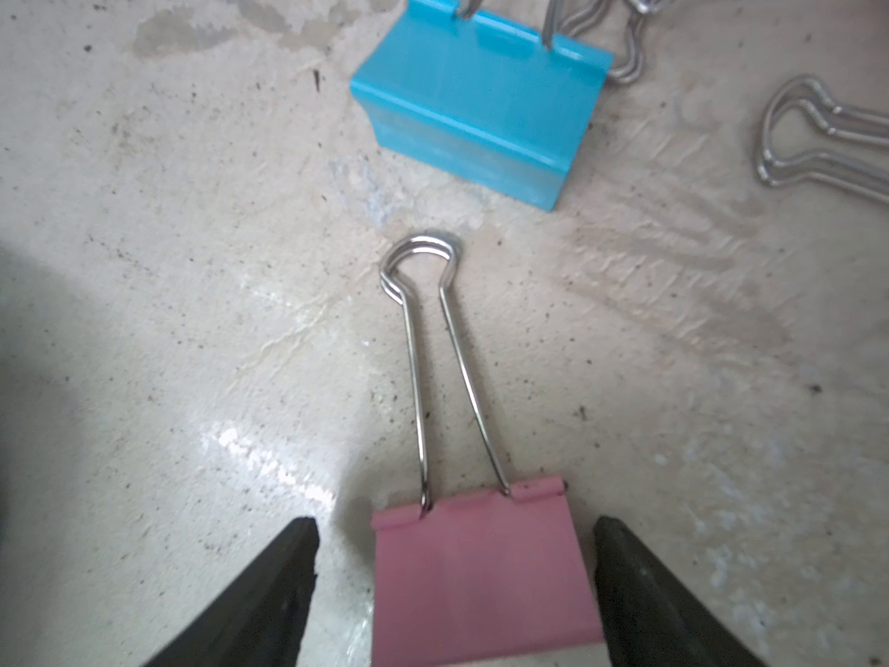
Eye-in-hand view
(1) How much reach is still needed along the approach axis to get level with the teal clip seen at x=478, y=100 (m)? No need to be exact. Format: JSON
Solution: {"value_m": 0.03}
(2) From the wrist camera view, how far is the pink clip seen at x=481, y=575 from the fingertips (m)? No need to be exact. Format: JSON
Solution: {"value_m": 0.01}
